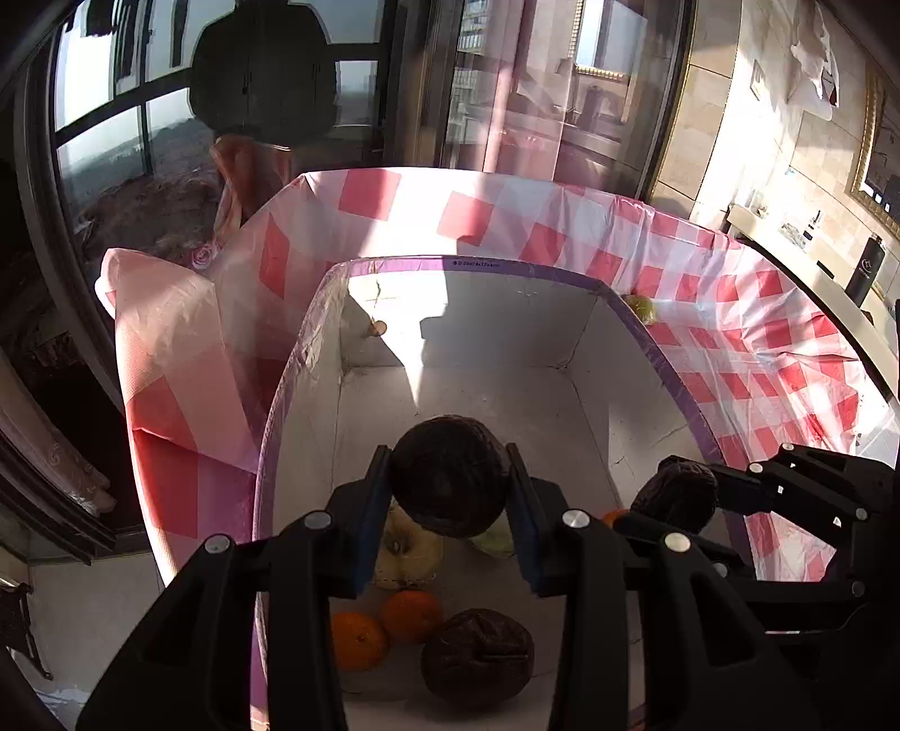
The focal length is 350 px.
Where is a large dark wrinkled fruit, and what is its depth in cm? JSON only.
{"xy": [448, 465], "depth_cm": 10.2}
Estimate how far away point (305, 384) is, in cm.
20.1
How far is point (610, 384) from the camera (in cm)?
29.4
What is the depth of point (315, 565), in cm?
6.3
